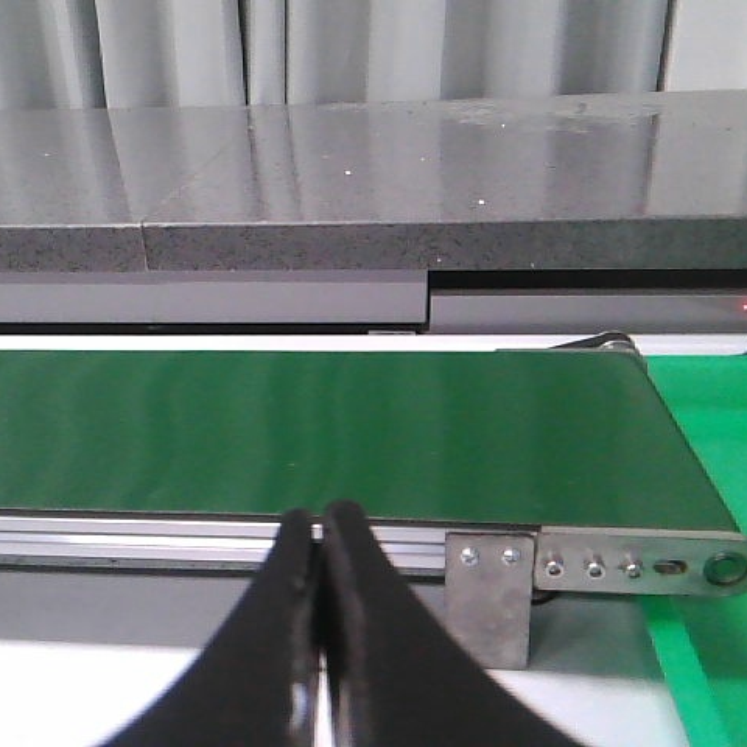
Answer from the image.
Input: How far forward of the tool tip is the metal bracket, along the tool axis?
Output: Roughly 5.8 inches.
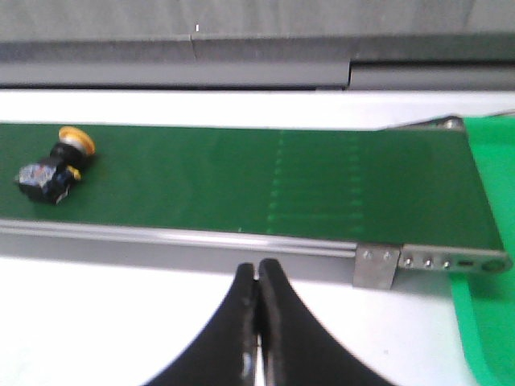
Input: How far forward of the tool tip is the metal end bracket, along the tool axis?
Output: Roughly 7.1 inches.
